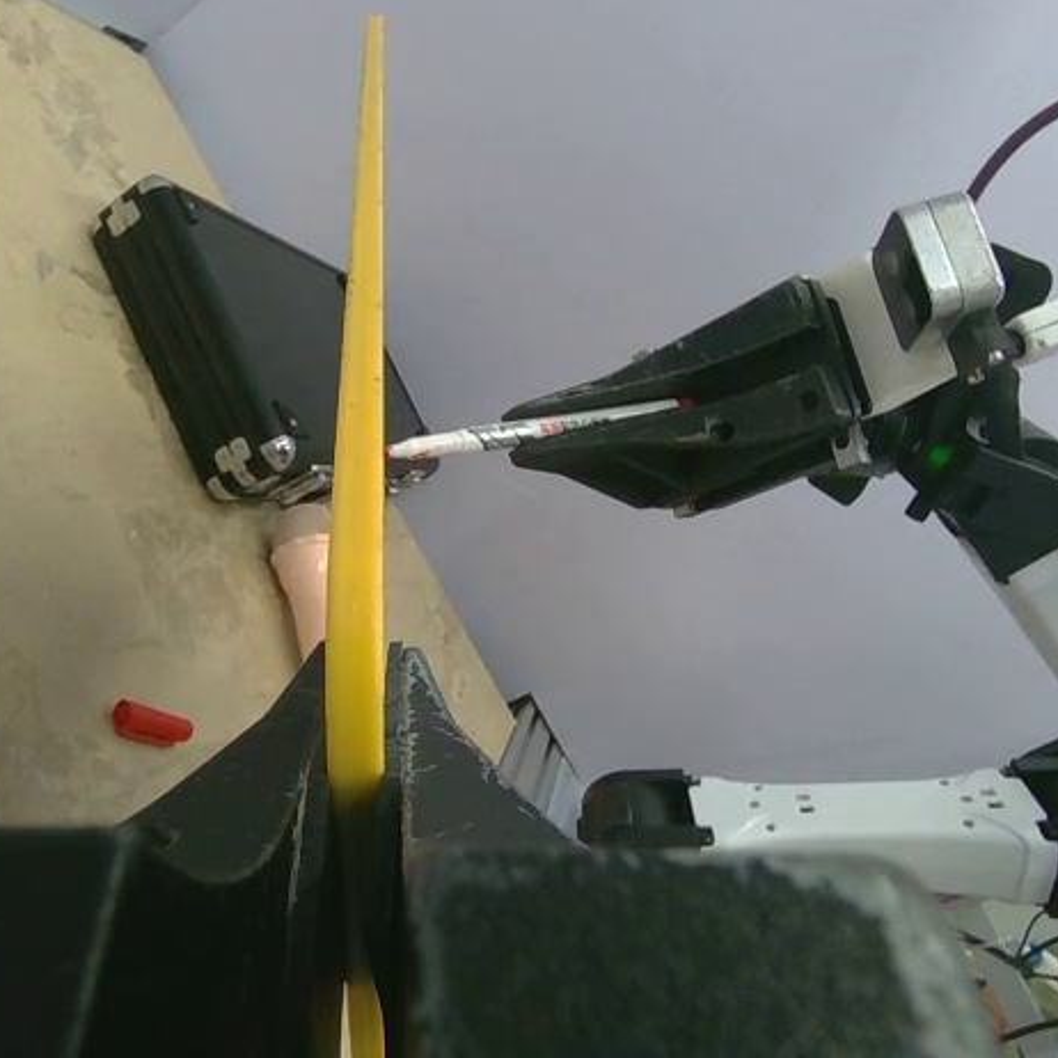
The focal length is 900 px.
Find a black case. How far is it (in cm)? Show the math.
Pixel: (232, 312)
Edges: (189, 193), (322, 493)
Span in pixels = √((322 − 189)² + (493 − 193)²) = 328 px
Actual span ≈ 21.1 cm
Depth = focal length × actual span ÷ span in pixels = 900 × 21.1 ÷ 328 = 57.9 cm
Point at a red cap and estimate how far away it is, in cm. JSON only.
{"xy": [140, 724], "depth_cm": 39.1}
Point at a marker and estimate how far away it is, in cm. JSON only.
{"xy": [482, 438], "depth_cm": 35.0}
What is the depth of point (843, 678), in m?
0.781
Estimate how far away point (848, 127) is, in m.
0.711
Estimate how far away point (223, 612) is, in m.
0.503
